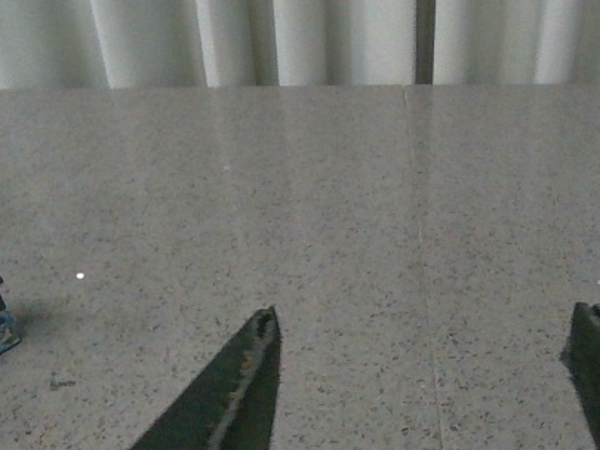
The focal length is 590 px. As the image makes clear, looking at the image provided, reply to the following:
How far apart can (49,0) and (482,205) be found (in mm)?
565

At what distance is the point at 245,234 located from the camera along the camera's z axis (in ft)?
1.383

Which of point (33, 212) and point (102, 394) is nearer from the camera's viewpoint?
point (102, 394)

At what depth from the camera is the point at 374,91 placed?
25.16 inches

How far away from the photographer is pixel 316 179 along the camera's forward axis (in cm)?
48.3

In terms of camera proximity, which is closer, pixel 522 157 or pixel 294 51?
pixel 522 157

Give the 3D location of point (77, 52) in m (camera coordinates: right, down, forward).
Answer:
(-0.273, -0.214, 0.743)

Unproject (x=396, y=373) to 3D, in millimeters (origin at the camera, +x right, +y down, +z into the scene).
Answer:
(50, 76, 304)

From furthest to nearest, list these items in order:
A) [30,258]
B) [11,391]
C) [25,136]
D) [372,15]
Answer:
[372,15], [25,136], [30,258], [11,391]

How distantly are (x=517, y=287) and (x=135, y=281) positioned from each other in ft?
0.780

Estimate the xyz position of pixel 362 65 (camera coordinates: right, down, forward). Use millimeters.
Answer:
(74, -188, 685)

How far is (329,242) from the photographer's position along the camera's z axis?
40.6 cm

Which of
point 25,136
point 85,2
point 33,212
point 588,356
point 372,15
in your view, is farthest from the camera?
point 85,2

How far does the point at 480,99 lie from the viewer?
0.604 metres

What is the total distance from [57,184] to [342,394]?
1.059ft

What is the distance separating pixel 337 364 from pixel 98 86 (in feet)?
1.904

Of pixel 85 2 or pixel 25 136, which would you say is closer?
pixel 25 136

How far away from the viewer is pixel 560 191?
443mm

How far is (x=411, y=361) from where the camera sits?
310 millimetres

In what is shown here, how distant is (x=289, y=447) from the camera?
27.4 centimetres

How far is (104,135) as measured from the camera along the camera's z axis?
58.1cm

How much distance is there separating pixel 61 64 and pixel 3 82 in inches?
2.67

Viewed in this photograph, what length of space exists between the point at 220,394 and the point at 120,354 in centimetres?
27.2
